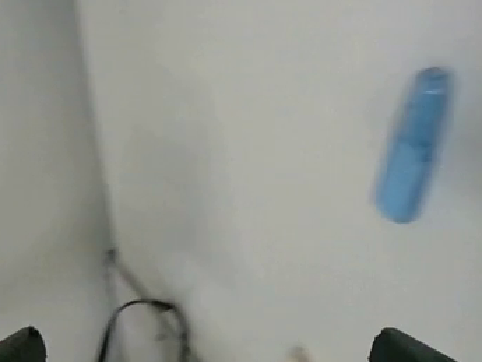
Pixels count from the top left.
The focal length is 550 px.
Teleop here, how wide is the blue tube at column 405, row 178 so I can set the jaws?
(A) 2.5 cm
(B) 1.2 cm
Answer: (A)
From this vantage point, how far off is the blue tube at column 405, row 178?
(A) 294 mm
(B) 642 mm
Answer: (A)
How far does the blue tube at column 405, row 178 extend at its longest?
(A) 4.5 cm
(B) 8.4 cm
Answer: (B)
